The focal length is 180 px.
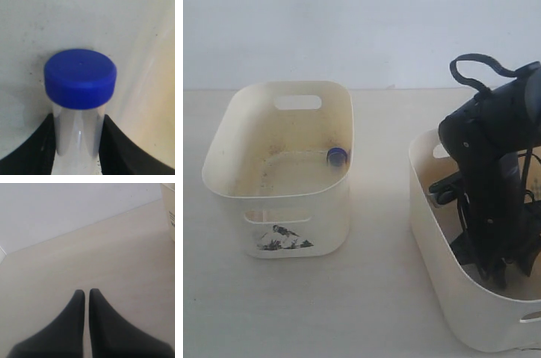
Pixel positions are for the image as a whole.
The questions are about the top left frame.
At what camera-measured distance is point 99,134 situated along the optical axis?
0.337 ft

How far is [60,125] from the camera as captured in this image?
9.6 cm

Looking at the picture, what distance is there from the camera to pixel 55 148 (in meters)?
0.08

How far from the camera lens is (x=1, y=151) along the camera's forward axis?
11.8cm

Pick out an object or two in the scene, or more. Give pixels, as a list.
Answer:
- blue-capped tube (79, 78)

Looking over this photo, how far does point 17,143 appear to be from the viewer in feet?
0.39

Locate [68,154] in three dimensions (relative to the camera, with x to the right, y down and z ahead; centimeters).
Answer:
(-0.8, 2.7, 7.3)

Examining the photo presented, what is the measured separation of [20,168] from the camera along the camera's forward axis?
6.3 cm

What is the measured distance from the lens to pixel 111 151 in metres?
0.08

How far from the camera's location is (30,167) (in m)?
0.06

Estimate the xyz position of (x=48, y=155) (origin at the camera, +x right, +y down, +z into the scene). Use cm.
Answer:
(-1.5, 2.7, 7.2)
